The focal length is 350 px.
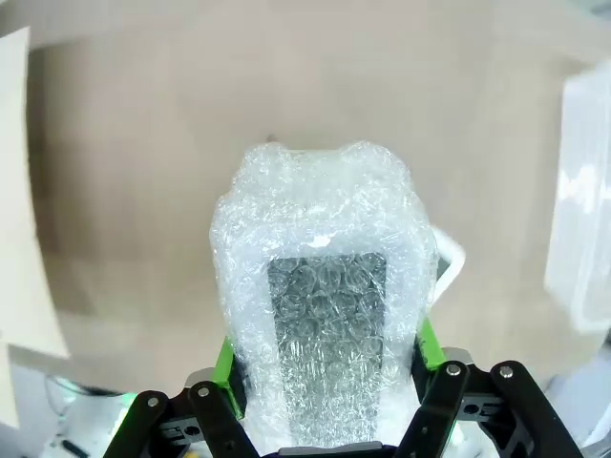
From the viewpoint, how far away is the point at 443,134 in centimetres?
34.4

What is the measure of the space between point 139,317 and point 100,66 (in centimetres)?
30.9

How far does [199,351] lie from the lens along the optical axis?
0.412 metres

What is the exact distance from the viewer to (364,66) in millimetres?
324

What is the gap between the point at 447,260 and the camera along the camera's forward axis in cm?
33.4

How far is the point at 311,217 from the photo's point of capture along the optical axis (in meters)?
0.101

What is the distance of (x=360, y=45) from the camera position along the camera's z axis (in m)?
0.317

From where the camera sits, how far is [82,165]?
34.2 cm

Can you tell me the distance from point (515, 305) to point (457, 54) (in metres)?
0.331

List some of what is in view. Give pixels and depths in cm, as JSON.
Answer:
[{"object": "wrapped clock", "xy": [324, 277], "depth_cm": 10.7}]

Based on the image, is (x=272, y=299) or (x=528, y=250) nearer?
(x=272, y=299)

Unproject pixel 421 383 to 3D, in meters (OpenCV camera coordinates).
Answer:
(0.041, 0.053, 0.110)

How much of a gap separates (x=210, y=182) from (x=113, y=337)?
0.849ft

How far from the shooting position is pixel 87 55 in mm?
305

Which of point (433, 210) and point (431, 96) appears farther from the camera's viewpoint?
point (433, 210)

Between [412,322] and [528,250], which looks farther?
[528,250]

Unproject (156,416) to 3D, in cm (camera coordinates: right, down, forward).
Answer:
(-4.5, 5.6, 8.8)

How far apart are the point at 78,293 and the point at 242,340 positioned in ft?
1.285
